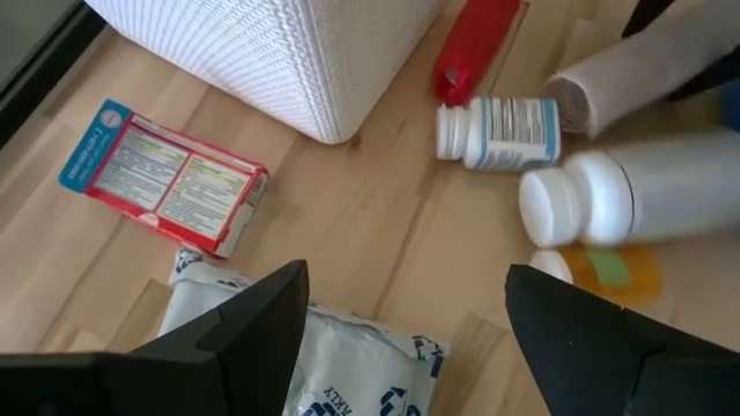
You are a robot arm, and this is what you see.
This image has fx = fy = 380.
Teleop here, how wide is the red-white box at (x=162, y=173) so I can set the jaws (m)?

0.075 meters

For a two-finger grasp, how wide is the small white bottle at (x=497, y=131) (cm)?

5.5 centimeters

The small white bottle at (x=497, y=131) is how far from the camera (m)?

0.277 meters

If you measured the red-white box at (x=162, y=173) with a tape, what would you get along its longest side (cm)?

13.6 centimeters

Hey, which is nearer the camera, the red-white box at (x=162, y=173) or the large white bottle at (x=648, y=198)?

The large white bottle

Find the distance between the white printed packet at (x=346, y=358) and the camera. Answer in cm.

22.0 centimeters

